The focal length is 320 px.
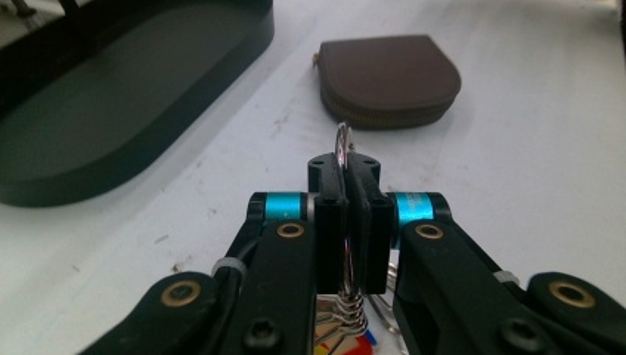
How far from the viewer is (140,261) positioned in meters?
0.188

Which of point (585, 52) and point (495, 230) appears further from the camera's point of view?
point (585, 52)

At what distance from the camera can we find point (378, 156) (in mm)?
238

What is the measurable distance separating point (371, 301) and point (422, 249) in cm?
12.4

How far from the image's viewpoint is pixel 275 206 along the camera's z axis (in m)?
0.088

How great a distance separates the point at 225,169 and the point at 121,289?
0.095 metres

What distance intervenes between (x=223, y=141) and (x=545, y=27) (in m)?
0.367

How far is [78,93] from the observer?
265 millimetres

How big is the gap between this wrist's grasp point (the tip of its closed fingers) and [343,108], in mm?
138

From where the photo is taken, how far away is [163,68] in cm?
28.9

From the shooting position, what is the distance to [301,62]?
0.982 feet

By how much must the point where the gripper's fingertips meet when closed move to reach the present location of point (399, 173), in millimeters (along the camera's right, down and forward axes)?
(52, -10, 116)

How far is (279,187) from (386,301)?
98mm

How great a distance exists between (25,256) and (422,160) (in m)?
0.262

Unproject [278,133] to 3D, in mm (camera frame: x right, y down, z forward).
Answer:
(-27, -34, 248)

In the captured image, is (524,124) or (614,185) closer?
(614,185)

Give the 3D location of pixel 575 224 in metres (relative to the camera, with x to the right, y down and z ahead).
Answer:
(0.174, 0.031, 0.211)

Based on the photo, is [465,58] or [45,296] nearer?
[45,296]

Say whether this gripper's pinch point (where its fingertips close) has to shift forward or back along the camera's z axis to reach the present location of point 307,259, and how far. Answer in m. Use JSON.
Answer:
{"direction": "back", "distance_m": 0.051}

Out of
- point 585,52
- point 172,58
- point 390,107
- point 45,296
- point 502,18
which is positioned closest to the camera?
point 45,296

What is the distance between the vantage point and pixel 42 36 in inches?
10.44

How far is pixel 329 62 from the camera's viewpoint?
25.1cm

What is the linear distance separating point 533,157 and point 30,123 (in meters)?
0.387

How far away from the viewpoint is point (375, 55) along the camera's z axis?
0.259m

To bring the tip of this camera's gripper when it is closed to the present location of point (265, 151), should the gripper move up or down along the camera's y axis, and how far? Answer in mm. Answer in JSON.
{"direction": "up", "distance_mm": 26}

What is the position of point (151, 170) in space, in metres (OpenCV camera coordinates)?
(-0.114, -0.005, 0.225)

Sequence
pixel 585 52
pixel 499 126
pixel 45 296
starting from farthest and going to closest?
pixel 585 52 → pixel 499 126 → pixel 45 296
